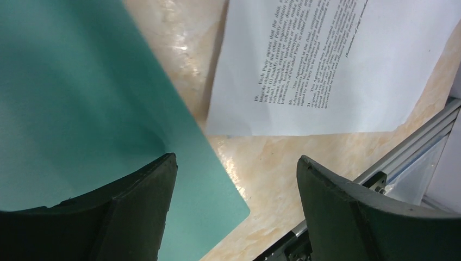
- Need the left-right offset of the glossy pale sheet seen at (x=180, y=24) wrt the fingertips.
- To be in line with the glossy pale sheet seen at (x=180, y=24), the fingertips should slide 2.9 cm left.
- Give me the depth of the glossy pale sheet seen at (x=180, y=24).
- The range from the camera to the glossy pale sheet seen at (x=180, y=24) is 12.4 cm.
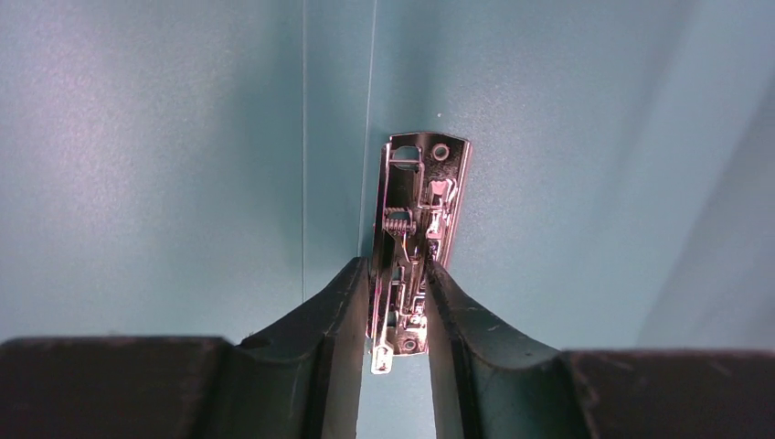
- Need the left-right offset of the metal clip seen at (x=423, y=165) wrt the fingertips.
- To be in line with the metal clip, the fingertips should slide 1.0 cm right.
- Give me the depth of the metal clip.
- The range from the camera to the metal clip is 13.7 cm.
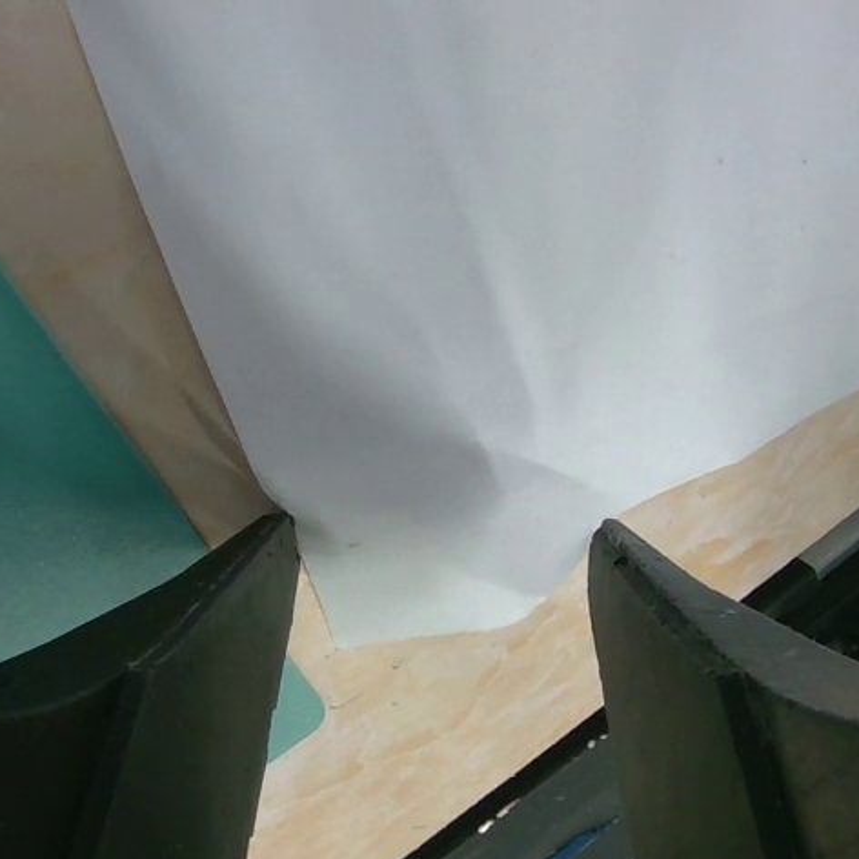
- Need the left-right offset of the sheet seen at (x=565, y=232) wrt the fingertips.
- To be in line with the sheet seen at (x=565, y=232), the fingertips should slide 2.4 cm right.
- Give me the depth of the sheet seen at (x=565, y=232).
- The range from the camera to the sheet seen at (x=565, y=232) is 14.6 cm.
